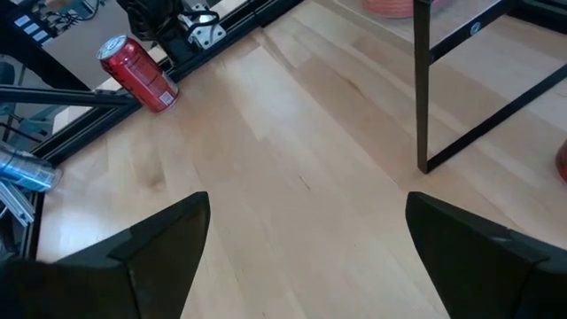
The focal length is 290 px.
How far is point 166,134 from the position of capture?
1.543 ft

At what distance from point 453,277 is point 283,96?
1.167 ft

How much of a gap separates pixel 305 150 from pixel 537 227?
0.222 meters

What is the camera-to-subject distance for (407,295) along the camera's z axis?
23.3 cm

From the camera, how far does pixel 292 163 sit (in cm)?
34.5

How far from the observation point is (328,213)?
0.966 ft

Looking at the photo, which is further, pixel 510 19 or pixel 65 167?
pixel 65 167

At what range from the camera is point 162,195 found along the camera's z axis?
0.398m

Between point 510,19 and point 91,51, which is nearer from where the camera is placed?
point 510,19

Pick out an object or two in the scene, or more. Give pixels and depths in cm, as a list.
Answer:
- red can (137,73): 43.8 cm

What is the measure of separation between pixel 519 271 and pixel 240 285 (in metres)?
0.265

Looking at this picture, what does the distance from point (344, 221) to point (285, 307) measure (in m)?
0.096

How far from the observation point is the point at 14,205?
0.471 m

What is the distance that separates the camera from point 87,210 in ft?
1.453

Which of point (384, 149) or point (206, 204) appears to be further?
point (384, 149)

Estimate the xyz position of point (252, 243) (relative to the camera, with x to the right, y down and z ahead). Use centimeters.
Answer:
(-3.2, 9.0, 30.9)

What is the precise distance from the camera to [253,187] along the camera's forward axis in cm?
34.7

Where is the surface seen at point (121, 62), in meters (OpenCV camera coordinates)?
(-0.236, -0.142, 0.418)
